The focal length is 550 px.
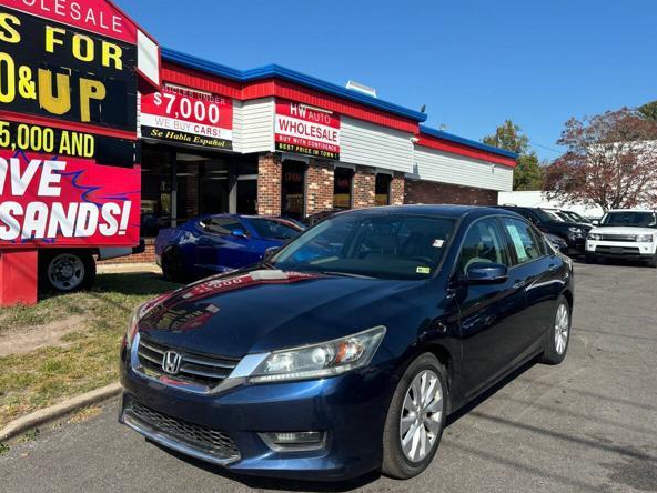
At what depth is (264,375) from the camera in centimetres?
271

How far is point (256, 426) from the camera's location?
2.69 m

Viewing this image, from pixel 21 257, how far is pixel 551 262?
20.6ft

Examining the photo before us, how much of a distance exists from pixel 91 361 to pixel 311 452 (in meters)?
3.29

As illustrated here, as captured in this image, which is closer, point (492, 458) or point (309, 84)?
point (492, 458)

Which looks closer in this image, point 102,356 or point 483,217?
point 483,217

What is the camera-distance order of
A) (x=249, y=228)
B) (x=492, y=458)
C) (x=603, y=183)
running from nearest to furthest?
1. (x=492, y=458)
2. (x=249, y=228)
3. (x=603, y=183)

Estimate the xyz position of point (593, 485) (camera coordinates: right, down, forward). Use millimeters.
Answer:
(1519, 1373, 3167)

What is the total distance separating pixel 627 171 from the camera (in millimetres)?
24961

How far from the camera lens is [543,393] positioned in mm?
4700

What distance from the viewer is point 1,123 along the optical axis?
21.8 feet

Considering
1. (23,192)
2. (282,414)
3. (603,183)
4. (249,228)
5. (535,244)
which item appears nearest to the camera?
(282,414)

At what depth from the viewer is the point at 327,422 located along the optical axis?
8.80ft

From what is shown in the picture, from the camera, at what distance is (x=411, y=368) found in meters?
3.04

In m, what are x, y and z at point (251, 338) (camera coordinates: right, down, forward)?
(-0.39, 0.47, 2.83)

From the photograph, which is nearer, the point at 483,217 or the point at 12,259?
the point at 483,217

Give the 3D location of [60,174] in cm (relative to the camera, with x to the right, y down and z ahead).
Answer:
(-345, -92, 719)

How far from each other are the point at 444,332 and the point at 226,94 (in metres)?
12.0

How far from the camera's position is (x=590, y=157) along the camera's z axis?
2574 cm

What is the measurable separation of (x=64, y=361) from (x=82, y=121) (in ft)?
11.7

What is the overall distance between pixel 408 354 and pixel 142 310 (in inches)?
68.7

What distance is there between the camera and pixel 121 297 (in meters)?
7.88

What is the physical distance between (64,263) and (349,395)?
6568mm
